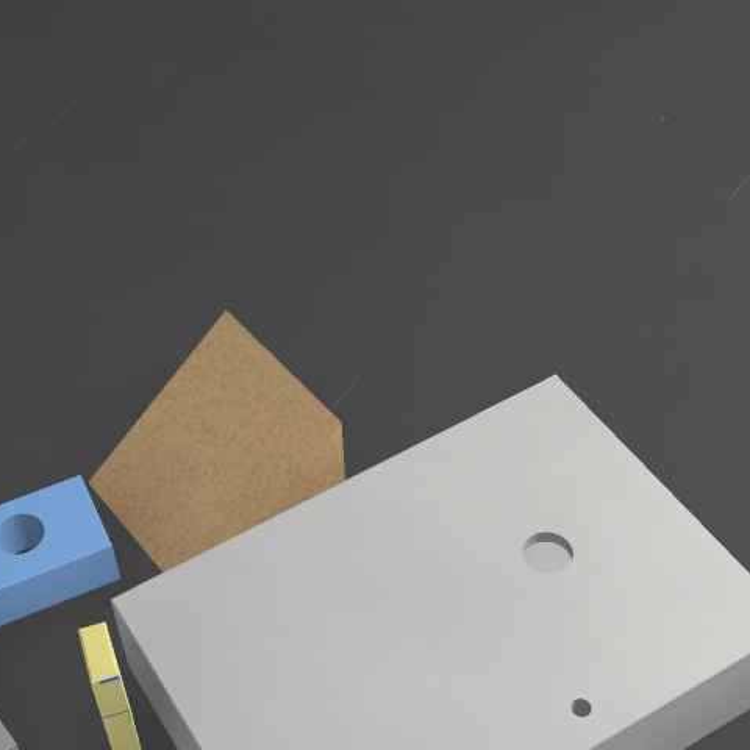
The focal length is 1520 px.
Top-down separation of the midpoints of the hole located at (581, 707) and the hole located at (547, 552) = 60 mm
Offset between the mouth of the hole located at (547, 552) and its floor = 6 mm
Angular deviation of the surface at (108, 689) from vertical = 0°
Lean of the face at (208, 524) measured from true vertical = 55°
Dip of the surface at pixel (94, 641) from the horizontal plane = 0°
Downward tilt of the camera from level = 48°
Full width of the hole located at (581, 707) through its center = 6 mm
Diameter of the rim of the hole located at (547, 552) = 17 mm
